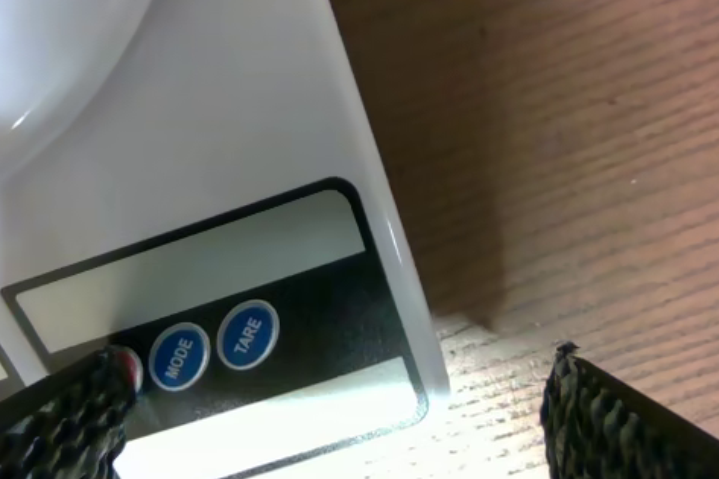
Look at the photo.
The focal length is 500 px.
gripper move toward the white kitchen scale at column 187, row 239	left by 2.7 cm / up by 2.8 cm / forward by 0.7 cm
